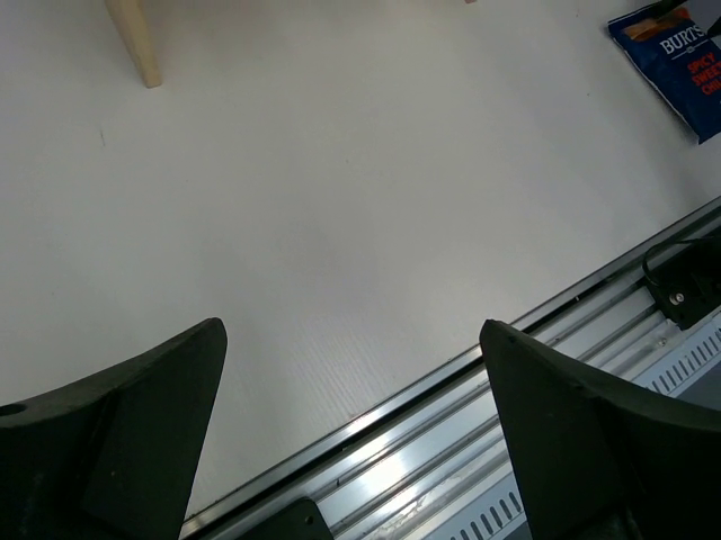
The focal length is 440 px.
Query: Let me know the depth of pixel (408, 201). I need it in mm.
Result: Roughly 437 mm
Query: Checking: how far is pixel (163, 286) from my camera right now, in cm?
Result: Roughly 36.1 cm
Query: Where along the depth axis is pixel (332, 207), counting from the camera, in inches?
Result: Roughly 16.4 in
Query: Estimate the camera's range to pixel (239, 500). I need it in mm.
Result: Roughly 334 mm
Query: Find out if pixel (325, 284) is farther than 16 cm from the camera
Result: Yes
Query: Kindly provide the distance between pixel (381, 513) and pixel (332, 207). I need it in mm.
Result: Roughly 268 mm
